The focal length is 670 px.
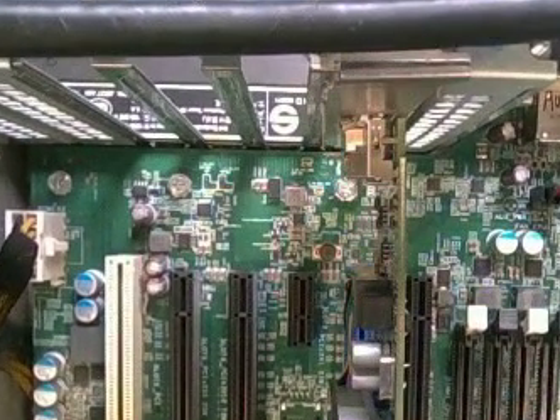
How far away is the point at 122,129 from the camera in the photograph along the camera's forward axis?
0.684ft

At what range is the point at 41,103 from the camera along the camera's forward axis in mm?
167

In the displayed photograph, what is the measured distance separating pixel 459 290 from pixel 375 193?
0.046 m

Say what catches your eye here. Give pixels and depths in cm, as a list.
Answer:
- gpu (358, 414): 14.4 cm

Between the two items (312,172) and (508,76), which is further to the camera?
(312,172)

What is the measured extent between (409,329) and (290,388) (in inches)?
1.86

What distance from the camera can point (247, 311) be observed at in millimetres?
229

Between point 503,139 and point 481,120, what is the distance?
60 millimetres

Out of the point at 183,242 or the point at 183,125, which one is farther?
the point at 183,242

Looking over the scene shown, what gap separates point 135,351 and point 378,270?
0.294 feet

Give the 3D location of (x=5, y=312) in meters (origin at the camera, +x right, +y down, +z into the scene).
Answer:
(-0.071, 0.027, 0.174)

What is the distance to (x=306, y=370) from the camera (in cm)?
23.4

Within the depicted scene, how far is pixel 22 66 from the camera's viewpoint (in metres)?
0.133

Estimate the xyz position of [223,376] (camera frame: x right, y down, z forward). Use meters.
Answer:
(-0.020, 0.060, 0.234)

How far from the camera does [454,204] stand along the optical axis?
236 millimetres

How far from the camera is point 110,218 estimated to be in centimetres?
23.9

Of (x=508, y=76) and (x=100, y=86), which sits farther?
(x=100, y=86)

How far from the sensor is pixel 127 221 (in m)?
0.239
